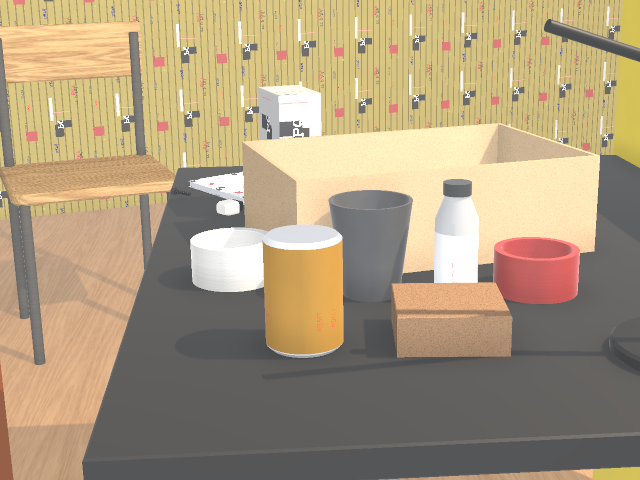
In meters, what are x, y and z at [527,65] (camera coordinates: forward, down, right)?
(4.866, -0.843, 1.002)

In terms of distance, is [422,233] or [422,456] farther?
[422,233]

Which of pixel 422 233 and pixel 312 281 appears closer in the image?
pixel 312 281

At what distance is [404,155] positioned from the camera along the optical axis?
4.632 feet

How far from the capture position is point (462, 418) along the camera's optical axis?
80.5 centimetres

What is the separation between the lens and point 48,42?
111.60 inches

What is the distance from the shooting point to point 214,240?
3.871 ft

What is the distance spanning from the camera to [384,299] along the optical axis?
3.540 ft

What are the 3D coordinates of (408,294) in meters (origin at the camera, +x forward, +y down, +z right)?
(0.977, 0.053, 0.086)

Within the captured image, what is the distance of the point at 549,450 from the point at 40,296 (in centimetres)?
263.8

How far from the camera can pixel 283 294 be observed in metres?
0.91

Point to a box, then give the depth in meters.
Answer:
(450, 320), 0.916 meters

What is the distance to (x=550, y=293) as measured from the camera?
3.473 feet

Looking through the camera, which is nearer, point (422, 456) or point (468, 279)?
point (422, 456)

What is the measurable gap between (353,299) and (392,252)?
0.225 ft

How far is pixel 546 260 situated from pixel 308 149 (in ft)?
1.41

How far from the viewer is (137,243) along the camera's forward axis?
148.04 inches

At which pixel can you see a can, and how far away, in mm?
(303,290), 909 mm

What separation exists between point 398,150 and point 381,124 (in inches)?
129.13
